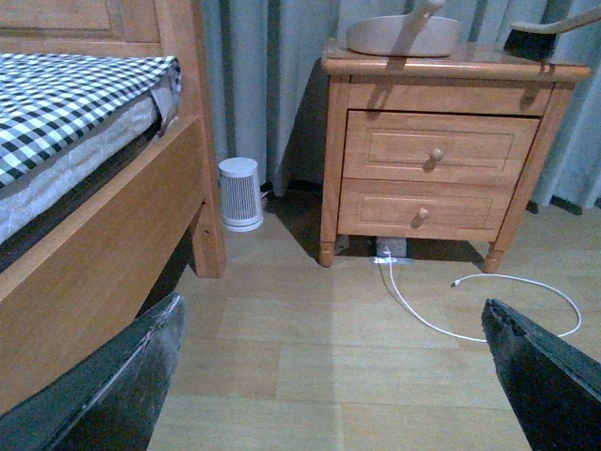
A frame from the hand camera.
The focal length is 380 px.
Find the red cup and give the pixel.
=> This photo doesn't show any red cup.
